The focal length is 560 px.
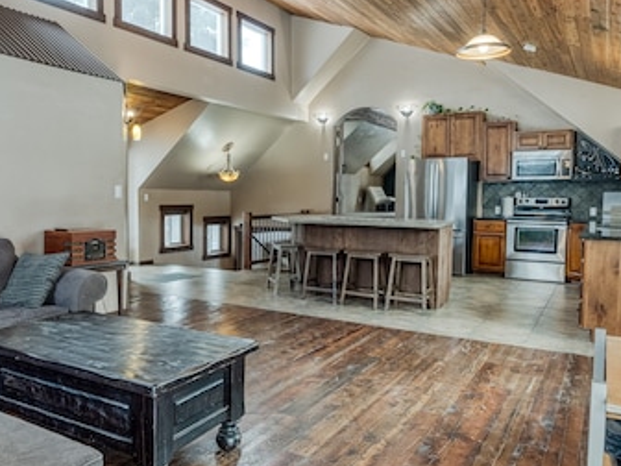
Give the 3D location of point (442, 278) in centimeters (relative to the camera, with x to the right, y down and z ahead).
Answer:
(135, 45, 618)

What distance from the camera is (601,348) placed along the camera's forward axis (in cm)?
213

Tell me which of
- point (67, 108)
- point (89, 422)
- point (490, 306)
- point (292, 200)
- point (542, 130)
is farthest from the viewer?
point (292, 200)

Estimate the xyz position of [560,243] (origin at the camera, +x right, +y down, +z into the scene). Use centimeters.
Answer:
(326, 10, 797)

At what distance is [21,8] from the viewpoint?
4399 millimetres

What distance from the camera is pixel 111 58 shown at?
5.33m

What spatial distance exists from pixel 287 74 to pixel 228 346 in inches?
264

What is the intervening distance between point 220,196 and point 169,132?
268 cm

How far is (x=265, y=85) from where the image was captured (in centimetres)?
809

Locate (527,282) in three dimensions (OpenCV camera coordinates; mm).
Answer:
(2846, 621, 8022)

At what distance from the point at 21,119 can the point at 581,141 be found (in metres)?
7.12

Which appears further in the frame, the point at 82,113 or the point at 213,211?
the point at 213,211

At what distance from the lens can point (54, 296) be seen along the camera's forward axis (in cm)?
361

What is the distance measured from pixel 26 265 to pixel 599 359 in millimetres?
3391

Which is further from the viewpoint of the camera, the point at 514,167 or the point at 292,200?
the point at 292,200

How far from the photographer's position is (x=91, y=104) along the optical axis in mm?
4677

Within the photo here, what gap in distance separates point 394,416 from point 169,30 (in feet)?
16.0

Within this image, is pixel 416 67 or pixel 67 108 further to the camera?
pixel 416 67

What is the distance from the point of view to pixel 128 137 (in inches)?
310

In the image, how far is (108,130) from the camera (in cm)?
489

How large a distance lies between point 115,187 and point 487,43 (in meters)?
3.42

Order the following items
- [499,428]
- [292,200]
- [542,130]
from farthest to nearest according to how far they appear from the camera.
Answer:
[292,200] → [542,130] → [499,428]

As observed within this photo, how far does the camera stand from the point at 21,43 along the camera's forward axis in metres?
4.06
